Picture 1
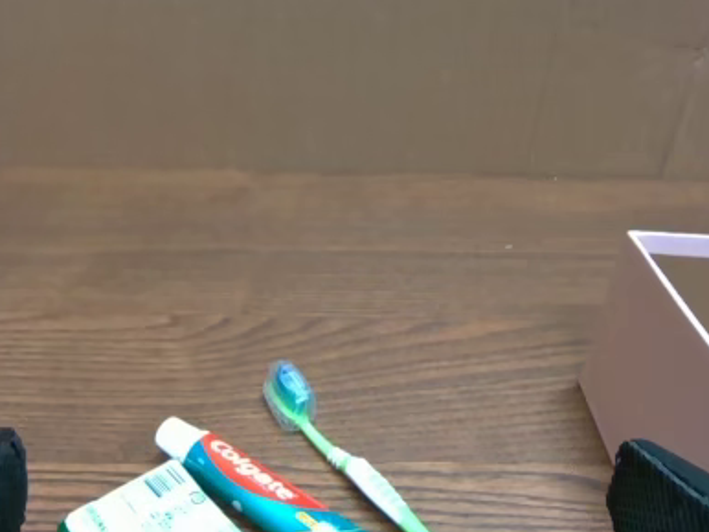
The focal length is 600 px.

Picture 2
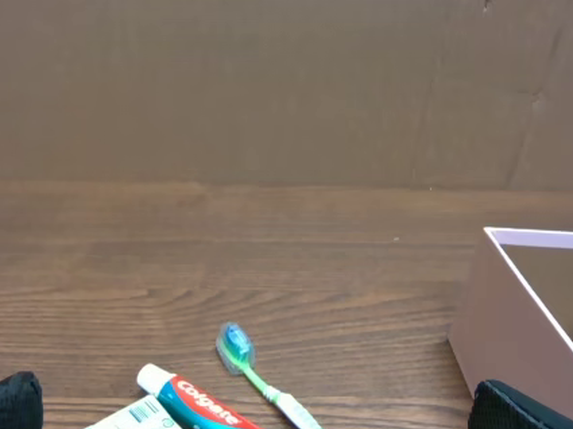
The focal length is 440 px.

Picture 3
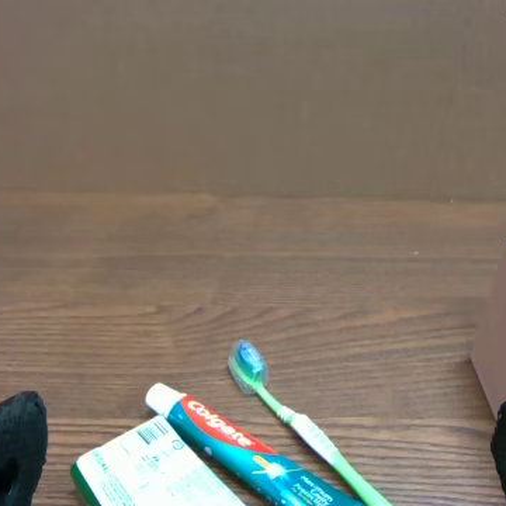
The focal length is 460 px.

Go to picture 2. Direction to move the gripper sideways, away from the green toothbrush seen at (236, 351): right.
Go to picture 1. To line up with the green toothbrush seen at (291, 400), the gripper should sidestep left.
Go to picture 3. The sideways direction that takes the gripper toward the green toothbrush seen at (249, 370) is left.
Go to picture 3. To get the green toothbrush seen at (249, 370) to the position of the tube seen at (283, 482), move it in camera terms 2 cm to the right, 4 cm down and 7 cm back.
